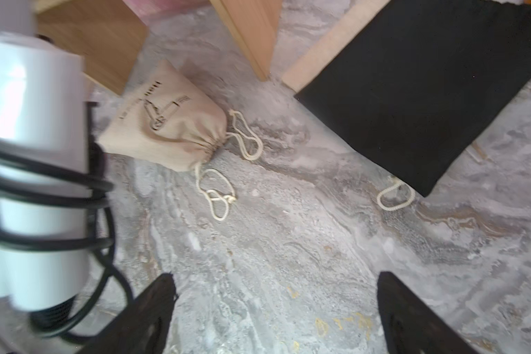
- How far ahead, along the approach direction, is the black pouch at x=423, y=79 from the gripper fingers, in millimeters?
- 230 mm
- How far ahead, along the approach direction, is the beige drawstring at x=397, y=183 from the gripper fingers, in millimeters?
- 163 mm
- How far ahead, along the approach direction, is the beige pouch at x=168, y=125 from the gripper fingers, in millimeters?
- 266 mm
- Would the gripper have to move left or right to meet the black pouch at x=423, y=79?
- right
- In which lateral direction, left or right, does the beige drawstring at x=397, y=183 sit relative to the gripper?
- right
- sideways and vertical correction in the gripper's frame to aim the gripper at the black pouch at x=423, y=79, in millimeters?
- right 181 mm / up 35 mm
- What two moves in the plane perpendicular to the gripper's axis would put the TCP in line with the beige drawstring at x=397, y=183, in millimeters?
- right 142 mm / down 61 mm
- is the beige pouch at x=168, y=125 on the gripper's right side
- no
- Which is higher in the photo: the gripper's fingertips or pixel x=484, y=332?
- the gripper's fingertips
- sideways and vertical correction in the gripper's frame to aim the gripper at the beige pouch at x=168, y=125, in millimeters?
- left 157 mm / down 34 mm
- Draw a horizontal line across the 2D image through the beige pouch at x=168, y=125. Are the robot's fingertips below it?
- yes
